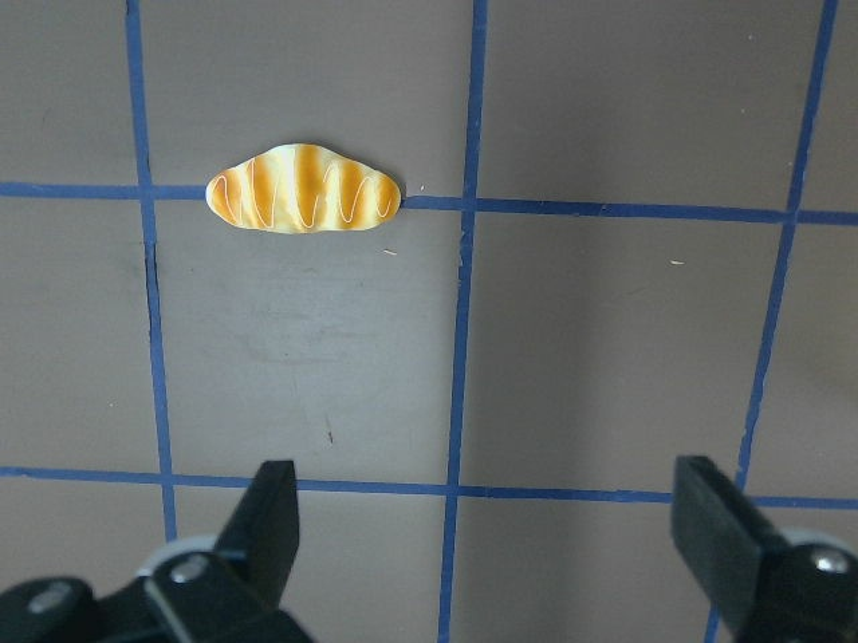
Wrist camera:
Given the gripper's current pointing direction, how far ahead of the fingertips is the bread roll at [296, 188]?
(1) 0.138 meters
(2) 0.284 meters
(2) 0.284 meters
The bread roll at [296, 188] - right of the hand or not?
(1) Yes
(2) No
(2) No
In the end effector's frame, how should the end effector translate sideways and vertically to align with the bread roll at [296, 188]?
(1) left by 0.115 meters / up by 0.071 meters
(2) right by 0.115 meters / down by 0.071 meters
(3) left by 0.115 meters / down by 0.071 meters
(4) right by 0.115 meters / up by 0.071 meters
(1) left by 0.115 meters / up by 0.071 meters
